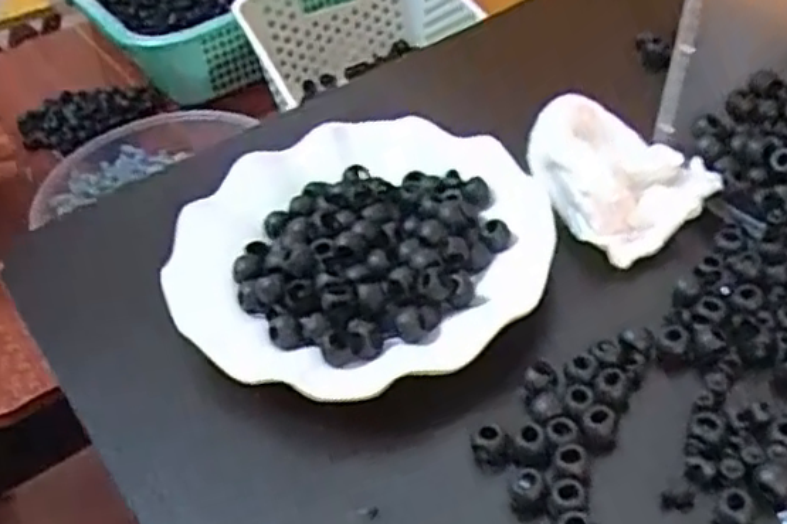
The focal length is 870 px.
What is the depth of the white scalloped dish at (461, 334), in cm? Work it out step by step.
Edges: (162, 266), (551, 266)
True span ≈ 19.0 cm
Span in pixels = 551 - 162 = 389 px
Distance from the camera = focal length · true span / span in pixels = 870 · 19.0 / 389 = 42.5 cm
